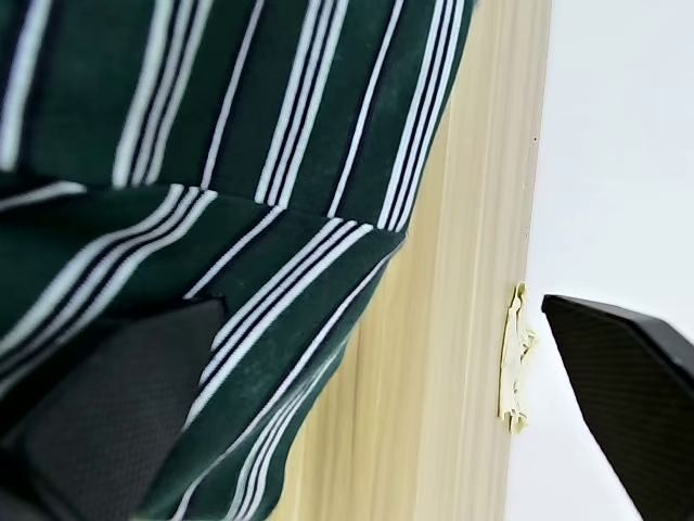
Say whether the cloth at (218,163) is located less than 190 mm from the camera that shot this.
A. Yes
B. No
A. Yes
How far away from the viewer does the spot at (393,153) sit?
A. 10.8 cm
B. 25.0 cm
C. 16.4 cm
C. 16.4 cm
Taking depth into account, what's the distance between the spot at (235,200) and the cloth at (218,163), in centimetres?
1.2 cm
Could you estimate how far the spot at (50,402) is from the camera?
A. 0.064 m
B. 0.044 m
B. 0.044 m
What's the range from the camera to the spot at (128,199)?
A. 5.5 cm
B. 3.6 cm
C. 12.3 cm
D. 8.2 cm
D. 8.2 cm
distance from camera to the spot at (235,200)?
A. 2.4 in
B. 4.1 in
B. 4.1 in
